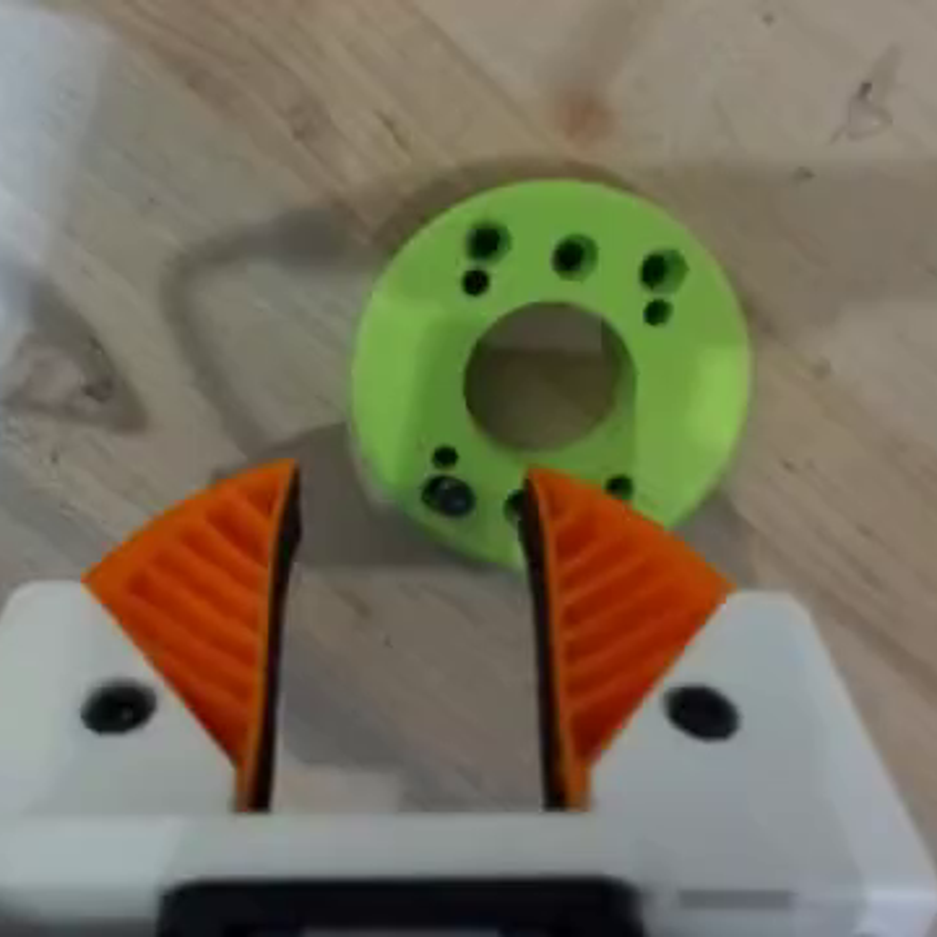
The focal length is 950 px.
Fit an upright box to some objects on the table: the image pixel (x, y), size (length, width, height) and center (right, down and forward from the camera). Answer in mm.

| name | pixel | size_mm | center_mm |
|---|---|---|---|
| green plastic ring | [675, 425] | [90, 83, 16] | [17, -24, 227] |

